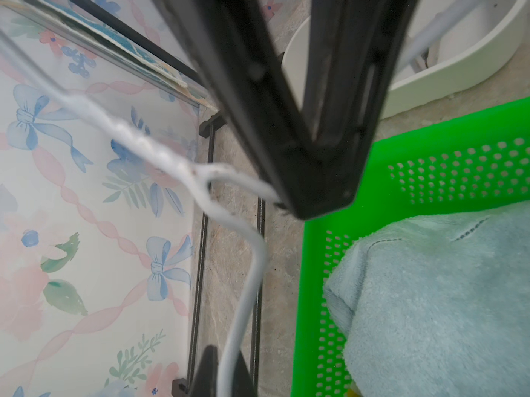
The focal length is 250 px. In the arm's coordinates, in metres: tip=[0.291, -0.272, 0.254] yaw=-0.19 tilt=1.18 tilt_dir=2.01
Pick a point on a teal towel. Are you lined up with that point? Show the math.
Teal towel: at (460, 297)
Where the gripper would land if lowered vertically: (389, 340)
Error right in the picture ≈ 0.039 m
Error up in the picture ≈ 0.023 m
Picture right, in the arm's axes = (cos(yaw), sin(yaw)) = (cos(-0.19), sin(-0.19)) = (0.982, -0.189)
Picture up, in the arm's axes = (-sin(yaw), cos(yaw)) = (0.189, 0.982)
Move = error right × picture right + error up × picture up = 0.039 × (0.982, -0.189) + 0.023 × (0.189, 0.982) = (0.043, 0.015) m
Target = tip + move = (0.291, -0.272) + (0.043, 0.015) = (0.334, -0.257) m
Length of the move = √(0.043² + 0.015²) = 0.046 m
Lined up (within 0.02 m)? 0.046 ≥ 0.02, so no
